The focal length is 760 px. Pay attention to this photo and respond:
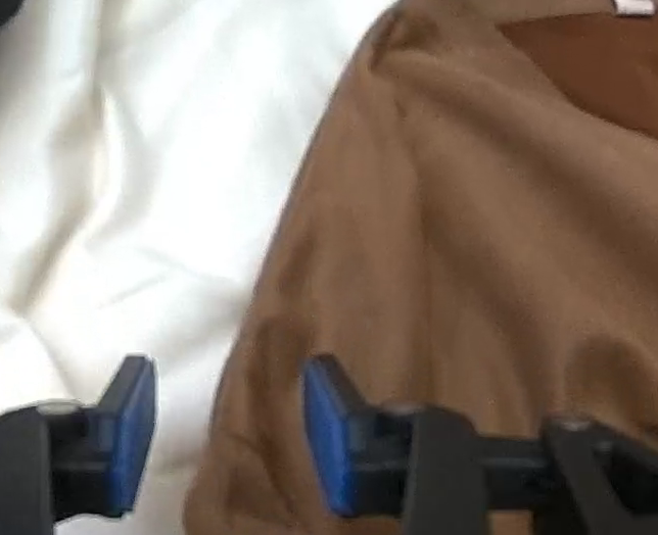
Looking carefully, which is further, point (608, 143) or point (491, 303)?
point (608, 143)

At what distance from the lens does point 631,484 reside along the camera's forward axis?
8.7 cm

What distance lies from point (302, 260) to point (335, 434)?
83mm

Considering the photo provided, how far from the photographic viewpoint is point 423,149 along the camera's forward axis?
21.1 cm

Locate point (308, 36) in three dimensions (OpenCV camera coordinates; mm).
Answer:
(-7, -84, 263)

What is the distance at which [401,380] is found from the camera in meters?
0.174

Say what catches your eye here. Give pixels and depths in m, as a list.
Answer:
- white duvet (174, 89): 0.233 m

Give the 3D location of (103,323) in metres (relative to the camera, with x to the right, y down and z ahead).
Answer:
(-0.058, 0.015, 0.187)

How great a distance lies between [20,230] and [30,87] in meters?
0.046

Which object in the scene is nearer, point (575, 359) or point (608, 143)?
point (575, 359)

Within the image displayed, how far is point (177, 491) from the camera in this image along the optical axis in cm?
17.2

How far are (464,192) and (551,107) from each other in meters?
0.056

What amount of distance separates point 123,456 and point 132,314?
3.86 inches

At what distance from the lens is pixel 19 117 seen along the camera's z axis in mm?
199

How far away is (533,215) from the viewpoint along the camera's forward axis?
209 millimetres

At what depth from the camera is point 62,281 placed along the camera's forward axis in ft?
0.619

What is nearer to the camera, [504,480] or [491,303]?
[504,480]

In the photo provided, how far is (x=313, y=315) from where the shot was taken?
0.179 meters
